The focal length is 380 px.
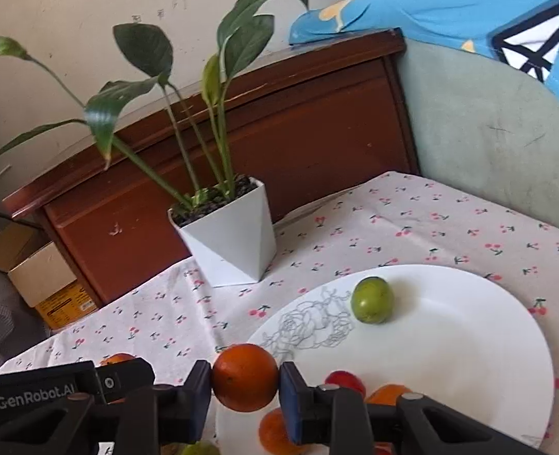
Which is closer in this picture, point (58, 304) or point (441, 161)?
point (441, 161)

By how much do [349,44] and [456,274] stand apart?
0.278m

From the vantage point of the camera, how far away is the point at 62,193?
13.74 inches

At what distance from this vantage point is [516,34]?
25.5cm

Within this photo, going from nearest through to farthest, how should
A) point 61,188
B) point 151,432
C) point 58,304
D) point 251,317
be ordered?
point 151,432, point 251,317, point 61,188, point 58,304

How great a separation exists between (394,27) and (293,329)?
1.224 feet

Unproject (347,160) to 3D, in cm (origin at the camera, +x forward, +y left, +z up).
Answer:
(45.8, -8.3, 8.2)

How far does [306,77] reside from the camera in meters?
0.392

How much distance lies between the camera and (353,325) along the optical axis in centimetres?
25.8

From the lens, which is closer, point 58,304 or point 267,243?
point 267,243

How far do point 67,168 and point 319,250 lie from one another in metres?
0.266

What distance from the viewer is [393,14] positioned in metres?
0.399

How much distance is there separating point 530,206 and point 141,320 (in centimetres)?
42.1

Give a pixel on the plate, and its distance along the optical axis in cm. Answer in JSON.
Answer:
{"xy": [479, 345], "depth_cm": 20.2}

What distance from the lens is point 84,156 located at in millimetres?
343

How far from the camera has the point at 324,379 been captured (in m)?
0.226

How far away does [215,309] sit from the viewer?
0.344 m

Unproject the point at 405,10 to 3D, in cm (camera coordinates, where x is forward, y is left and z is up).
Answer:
(37.6, -14.9, 25.3)
